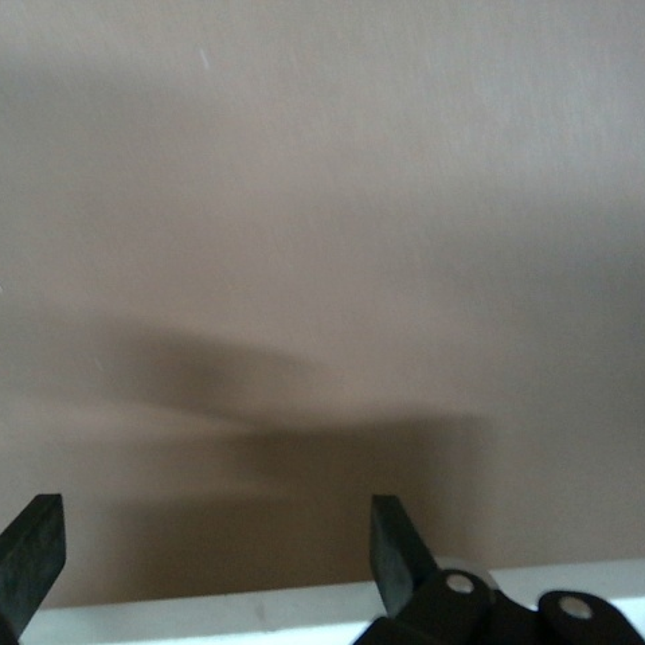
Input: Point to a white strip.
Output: column 219, row 612
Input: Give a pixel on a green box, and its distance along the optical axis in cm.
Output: not in view
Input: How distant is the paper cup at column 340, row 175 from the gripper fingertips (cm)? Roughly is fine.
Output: not in this picture
